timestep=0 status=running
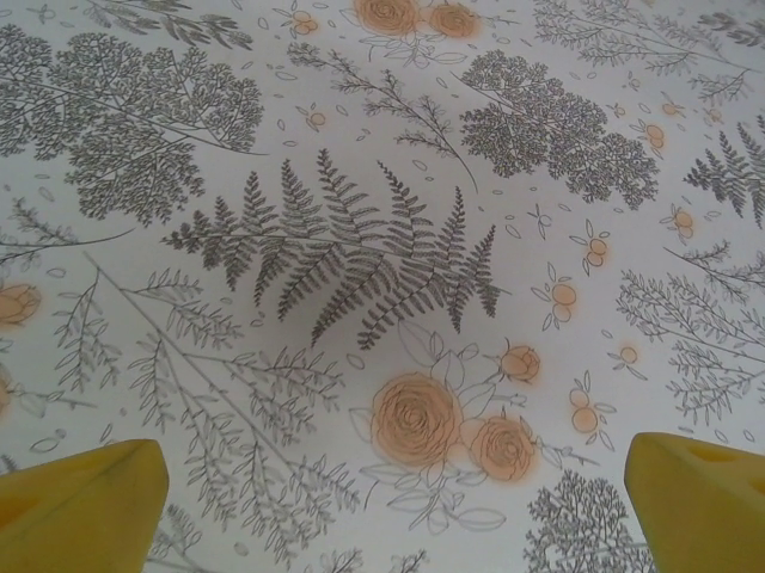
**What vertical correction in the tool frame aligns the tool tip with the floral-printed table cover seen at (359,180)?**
1.7 cm up

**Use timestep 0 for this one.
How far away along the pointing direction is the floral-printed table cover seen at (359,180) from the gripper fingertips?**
16.8 cm

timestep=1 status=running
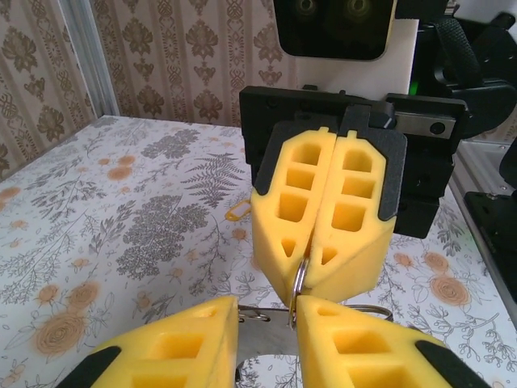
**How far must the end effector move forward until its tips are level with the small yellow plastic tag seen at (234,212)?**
31.8 cm

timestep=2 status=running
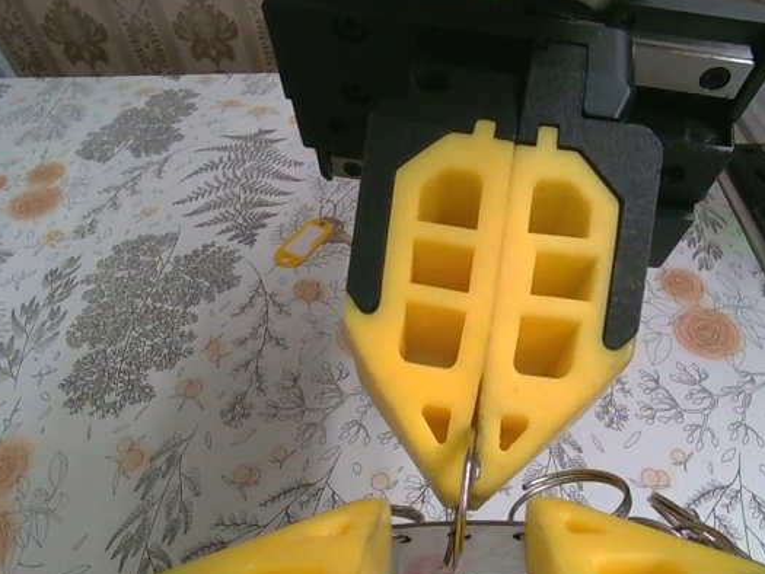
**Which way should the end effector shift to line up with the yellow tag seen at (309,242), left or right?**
Left

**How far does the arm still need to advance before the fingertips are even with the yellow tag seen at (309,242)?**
31.2 cm

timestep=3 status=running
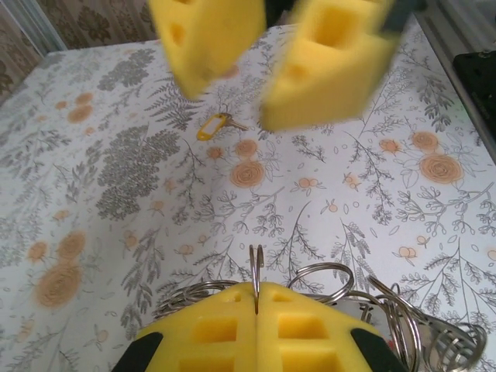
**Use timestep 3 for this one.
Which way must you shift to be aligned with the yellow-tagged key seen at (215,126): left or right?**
Left

